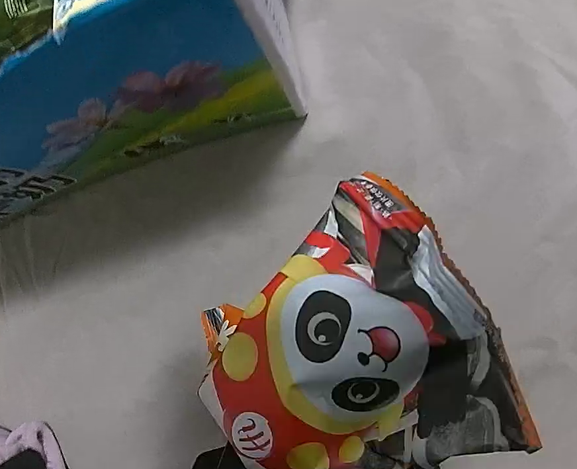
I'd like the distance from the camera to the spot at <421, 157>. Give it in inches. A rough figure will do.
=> Roughly 7 in.
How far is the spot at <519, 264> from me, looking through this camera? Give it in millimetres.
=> Roughly 166 mm.
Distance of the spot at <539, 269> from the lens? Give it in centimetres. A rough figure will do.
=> Roughly 16 cm.
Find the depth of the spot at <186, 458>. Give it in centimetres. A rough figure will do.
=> Roughly 19 cm.
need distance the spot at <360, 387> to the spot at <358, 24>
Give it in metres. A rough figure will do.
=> Roughly 0.18 m.
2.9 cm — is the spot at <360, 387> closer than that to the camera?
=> No.
